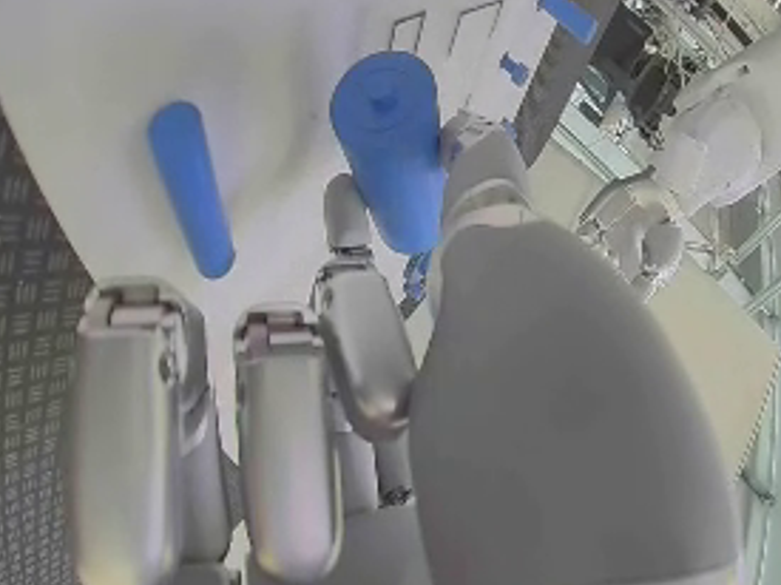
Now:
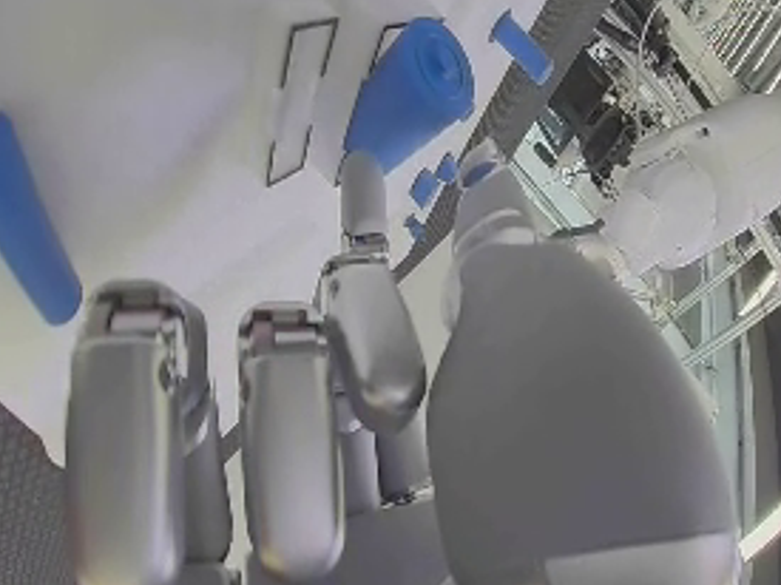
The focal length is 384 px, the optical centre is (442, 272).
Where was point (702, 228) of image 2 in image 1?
[749, 165]
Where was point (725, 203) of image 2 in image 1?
[770, 138]
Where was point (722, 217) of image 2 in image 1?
[768, 153]
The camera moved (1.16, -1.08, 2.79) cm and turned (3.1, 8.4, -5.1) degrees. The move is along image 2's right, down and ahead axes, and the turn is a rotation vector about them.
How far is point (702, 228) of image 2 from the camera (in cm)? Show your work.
In image 1: (749, 165)
Lens distortion: too large to triangulate
Depth ≈ 32.3 cm
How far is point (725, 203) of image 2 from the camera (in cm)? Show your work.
In image 1: (770, 138)
Lens distortion: too large to triangulate
Depth ≈ 32.3 cm
